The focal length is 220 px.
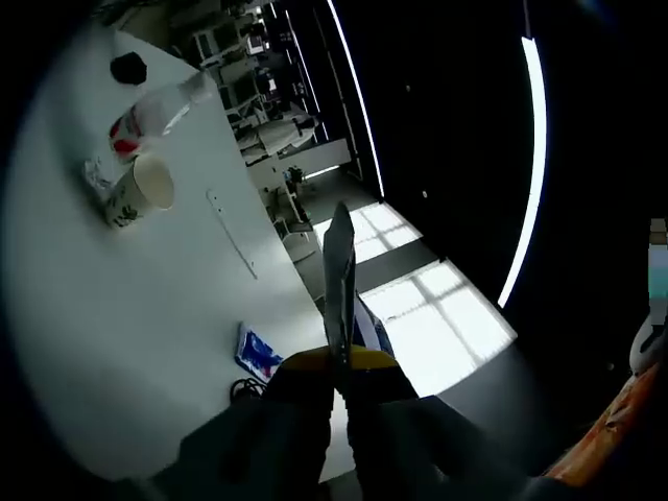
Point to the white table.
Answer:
[125,333]

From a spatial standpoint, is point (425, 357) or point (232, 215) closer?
point (232, 215)

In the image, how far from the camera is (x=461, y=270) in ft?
9.807

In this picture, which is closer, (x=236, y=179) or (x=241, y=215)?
(x=241, y=215)

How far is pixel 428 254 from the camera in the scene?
11.316ft

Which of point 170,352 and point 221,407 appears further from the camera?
point 221,407

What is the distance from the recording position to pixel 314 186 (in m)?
6.091

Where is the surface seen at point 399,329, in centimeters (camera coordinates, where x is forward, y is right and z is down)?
(259.9, 75.3, 102.2)

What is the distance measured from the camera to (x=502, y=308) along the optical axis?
211.8 cm

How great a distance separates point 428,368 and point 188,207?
2.580 meters

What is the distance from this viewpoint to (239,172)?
2.702ft

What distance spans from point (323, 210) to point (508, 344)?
15.604ft

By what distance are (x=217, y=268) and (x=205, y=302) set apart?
0.106 meters

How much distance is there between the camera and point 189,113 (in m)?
0.414

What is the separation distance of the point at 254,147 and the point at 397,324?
116.47 inches

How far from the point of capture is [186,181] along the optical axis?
1.203 ft

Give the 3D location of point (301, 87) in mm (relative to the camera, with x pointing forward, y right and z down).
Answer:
(2602, -583, -2419)

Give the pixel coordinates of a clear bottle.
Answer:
[157,115]

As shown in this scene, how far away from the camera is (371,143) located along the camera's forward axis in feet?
13.498
